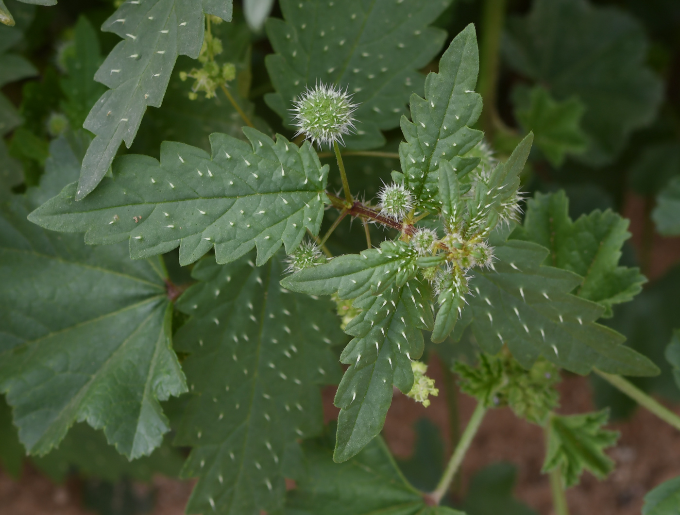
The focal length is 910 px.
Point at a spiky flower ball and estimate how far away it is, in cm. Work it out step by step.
Pixel: (324, 114)
Endpoints: (294, 122), (358, 105)
Size in pixels = sqrt((358 - 294)**2 + (122 - 105)**2) = 66 px
Actual size ~ 1.0 cm
Depth = focal length * actual size / size in pixels = 910 * 1.0 / 66 = 13.8 cm
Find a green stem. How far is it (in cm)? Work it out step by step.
Pixel: (459, 454)
Endpoints: (434, 503), (484, 405)
Size in pixels = sqrt((484 - 434)**2 + (503 - 405)**2) = 110 px
Actual size ~ 2.0 cm
Depth = focal length * actual size / size in pixels = 910 * 2.0 / 110 = 16.5 cm
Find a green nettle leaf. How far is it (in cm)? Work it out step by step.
Pixel: (201, 199)
Endpoints: (30, 217), (324, 187)
Size in pixels = sqrt((324 - 30)**2 + (217 - 187)**2) = 296 px
Actual size ~ 4.5 cm
Depth = focal length * actual size / size in pixels = 910 * 4.5 / 296 = 13.8 cm
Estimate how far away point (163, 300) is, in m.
0.167
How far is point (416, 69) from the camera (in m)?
0.170
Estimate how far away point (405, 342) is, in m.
0.134
